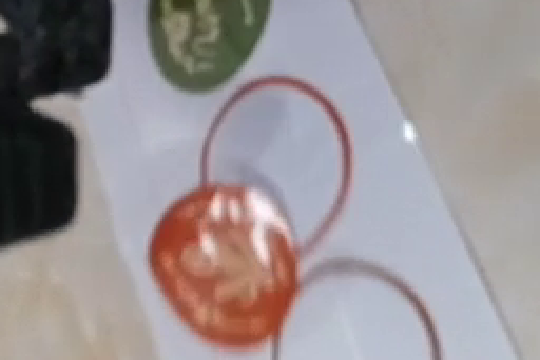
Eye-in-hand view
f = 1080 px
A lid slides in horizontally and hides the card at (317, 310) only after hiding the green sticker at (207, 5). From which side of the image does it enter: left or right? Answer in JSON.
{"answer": "left"}

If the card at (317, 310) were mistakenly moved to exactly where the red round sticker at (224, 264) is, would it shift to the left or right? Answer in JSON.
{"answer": "left"}

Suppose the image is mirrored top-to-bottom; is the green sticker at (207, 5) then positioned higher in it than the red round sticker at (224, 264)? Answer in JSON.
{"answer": "no"}

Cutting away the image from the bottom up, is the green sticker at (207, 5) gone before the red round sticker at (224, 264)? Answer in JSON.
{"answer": "no"}

